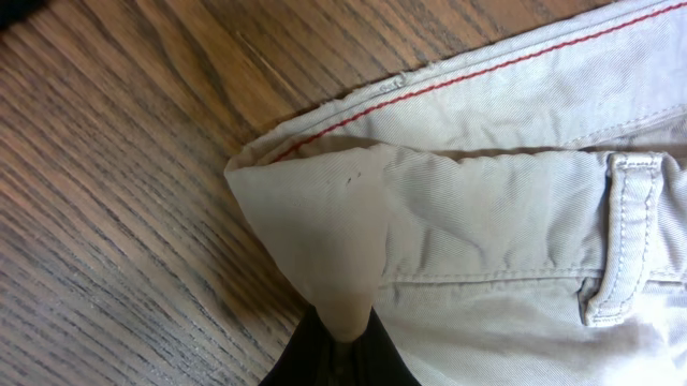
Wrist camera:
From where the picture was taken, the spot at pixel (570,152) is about 11.2 centimetres away.
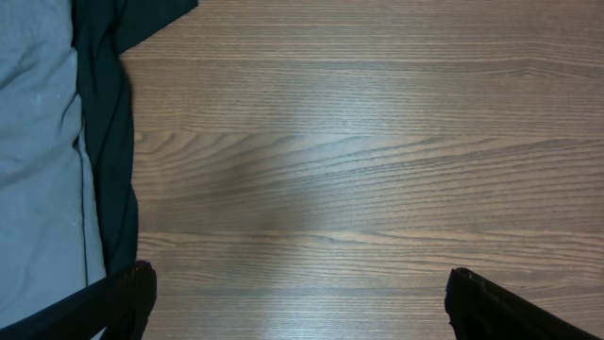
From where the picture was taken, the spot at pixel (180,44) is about 37.2 centimetres away.
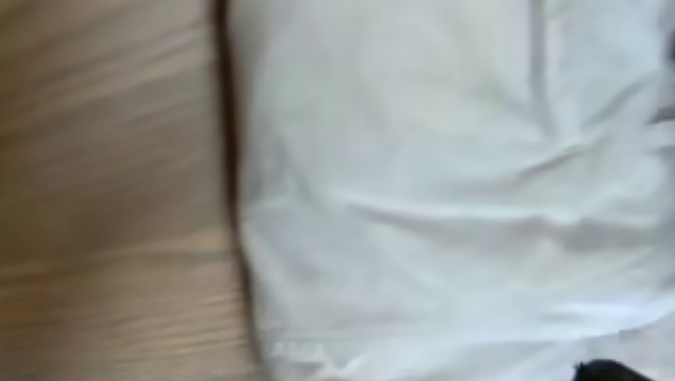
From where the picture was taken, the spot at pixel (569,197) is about 36.6 centimetres away.
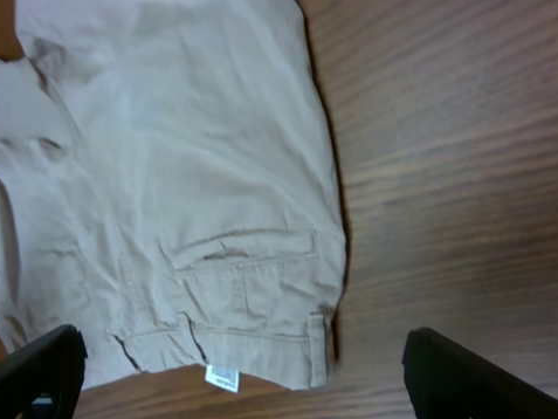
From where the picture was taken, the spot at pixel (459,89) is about 25.3 centimetres away.
